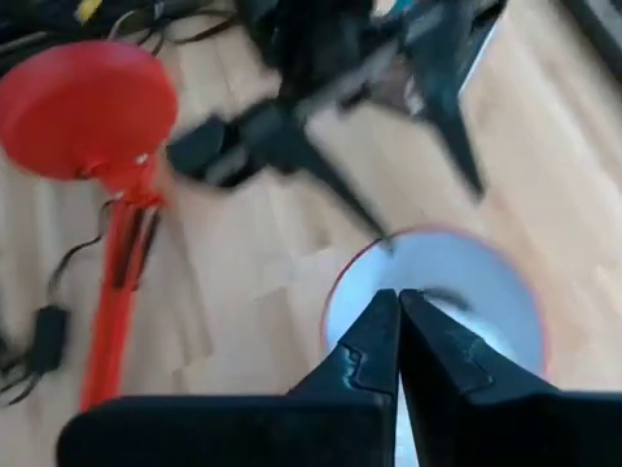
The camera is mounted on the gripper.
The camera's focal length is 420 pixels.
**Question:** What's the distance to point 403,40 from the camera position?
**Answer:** I'd say 18.6 centimeters.

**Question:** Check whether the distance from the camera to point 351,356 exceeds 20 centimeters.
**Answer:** no

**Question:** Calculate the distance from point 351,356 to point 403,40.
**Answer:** The distance is about 16.2 centimeters.

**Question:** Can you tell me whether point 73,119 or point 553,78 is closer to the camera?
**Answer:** That's point 73,119.

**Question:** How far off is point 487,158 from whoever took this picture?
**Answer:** I'd estimate 38.7 centimeters.

